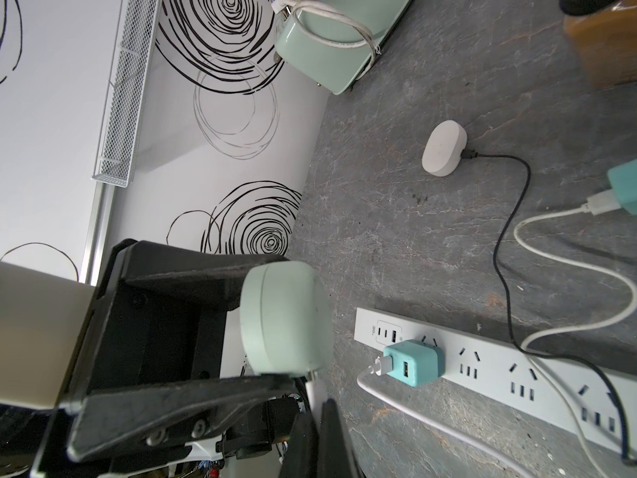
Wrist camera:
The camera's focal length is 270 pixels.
- which nearer the spot at (331, 260) vs the spot at (442, 179): the spot at (442, 179)
- the spot at (557, 314) camera distance: 22.4 centimeters
- the spot at (123, 116) depth: 54.3 centimeters
- the spot at (476, 311) depth (from camera): 27.4 centimeters
- extra depth of the spot at (427, 303) over the spot at (342, 441): 25.2 centimeters
- true distance the spot at (557, 314) to the spot at (331, 260): 34.7 centimeters
